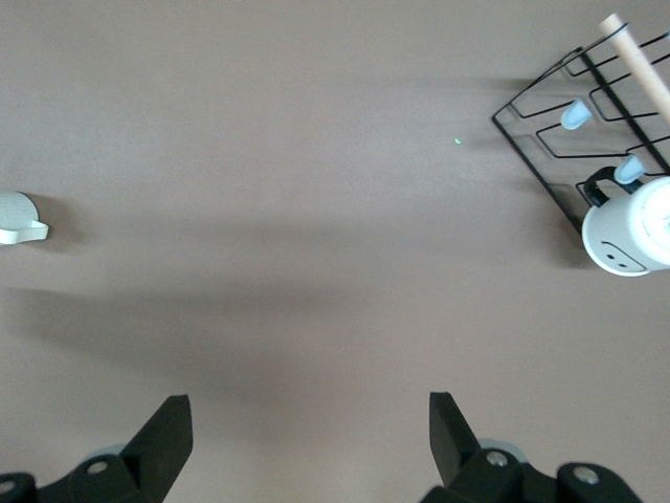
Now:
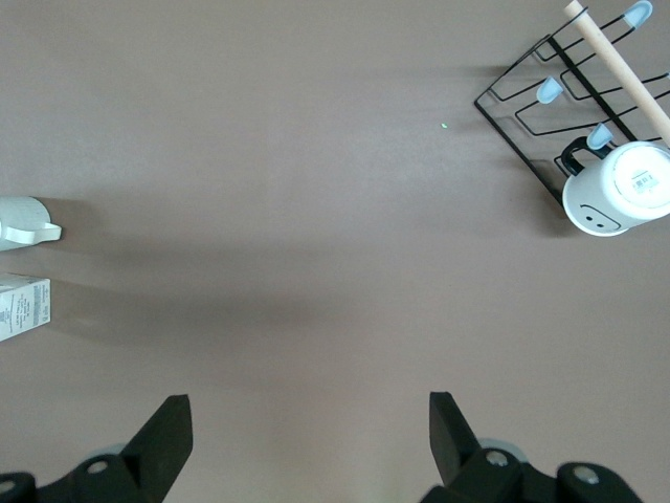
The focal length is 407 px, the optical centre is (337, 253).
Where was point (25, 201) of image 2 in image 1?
[12, 198]
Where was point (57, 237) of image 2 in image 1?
[43, 236]
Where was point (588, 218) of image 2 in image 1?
[609, 256]
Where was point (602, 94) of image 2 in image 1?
[635, 118]
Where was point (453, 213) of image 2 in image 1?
[462, 236]
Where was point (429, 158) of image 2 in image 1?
[439, 176]
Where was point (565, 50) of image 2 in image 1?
[598, 67]
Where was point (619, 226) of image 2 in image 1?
[643, 269]
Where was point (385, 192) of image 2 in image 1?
[389, 209]
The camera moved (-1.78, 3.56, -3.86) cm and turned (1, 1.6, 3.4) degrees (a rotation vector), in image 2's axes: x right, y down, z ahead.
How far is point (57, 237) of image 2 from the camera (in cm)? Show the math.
In image 1: (43, 236)
Lens distortion: small
Corrected for the turn = (43, 236) rotated by (-1, -1.6, -3.4) degrees = (25, 261)
Disparity in x = 25 - 57 = -32 px
Pixels from centre = 25 - 337 = -312 px
Depth = (focal length * move right - pixels from centre * move ahead) / disparity = (407 * (-1.78) - (-312) * (-3.86)) / (-32) = (-724.46 - 1204.32) / (-32) = -1928.78 / (-32) = 60.3 cm
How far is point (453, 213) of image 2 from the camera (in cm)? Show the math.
In image 1: (462, 236)
Lens distortion: small
Corrected for the turn = (462, 236) rotated by (-1, -1.6, -3.4) degrees = (449, 236)
Disparity in y = 236 - 213 = 23 px
Pixels from centre = 236 - 253 = -17 px
Depth = (focal length * move down - pixels from centre * move ahead) / disparity = (407 * 3.56 - (-17) * (-3.86)) / 23 = (1448.92 - 65.62) / 23 = 1383.3 / 23 = 60.1 cm
